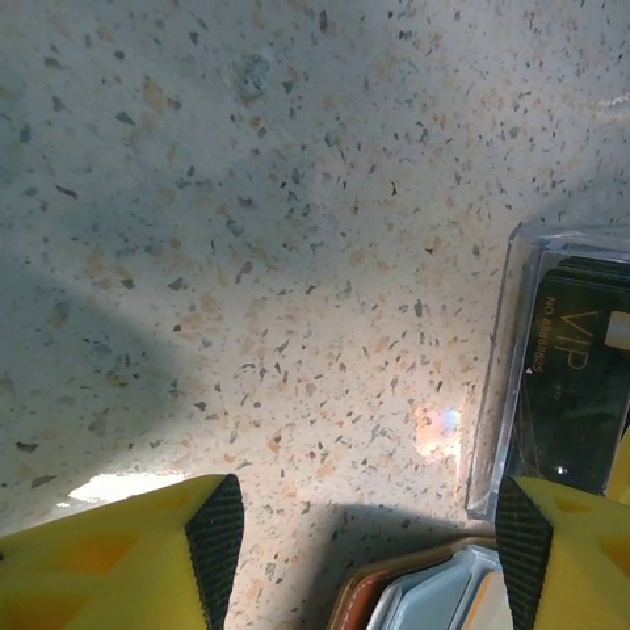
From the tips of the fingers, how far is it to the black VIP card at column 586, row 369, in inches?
4
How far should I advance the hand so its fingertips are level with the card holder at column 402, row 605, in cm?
2
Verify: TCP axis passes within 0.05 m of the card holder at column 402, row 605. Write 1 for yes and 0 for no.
0
